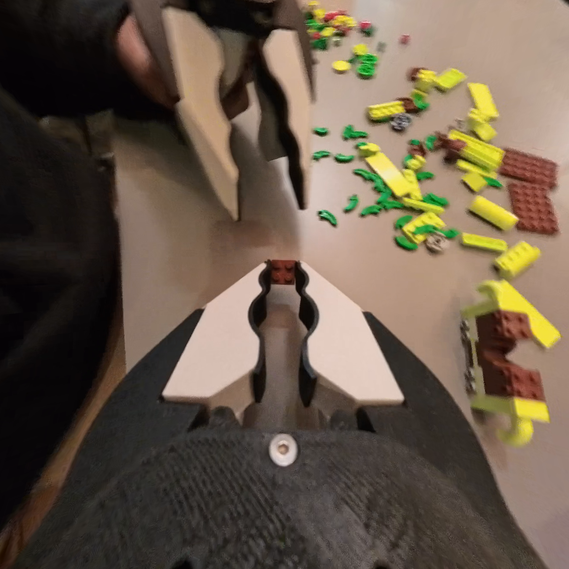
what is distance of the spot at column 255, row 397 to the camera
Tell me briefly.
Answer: The spot at column 255, row 397 sits about 0.075 m away.
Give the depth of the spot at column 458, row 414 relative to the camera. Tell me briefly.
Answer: Estimated at 0.060 m.
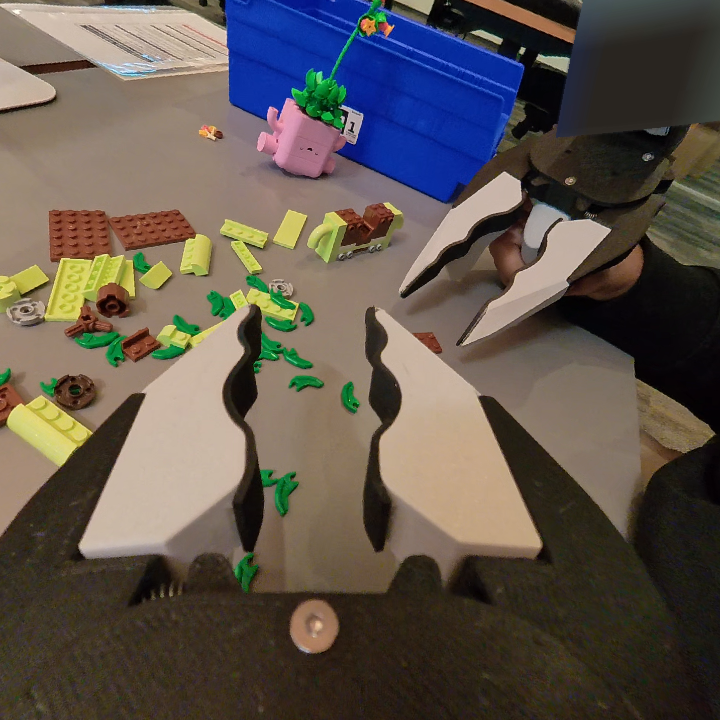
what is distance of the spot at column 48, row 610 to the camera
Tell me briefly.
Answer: The spot at column 48, row 610 sits about 0.052 m away.
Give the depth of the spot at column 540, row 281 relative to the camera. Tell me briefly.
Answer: Estimated at 0.231 m.
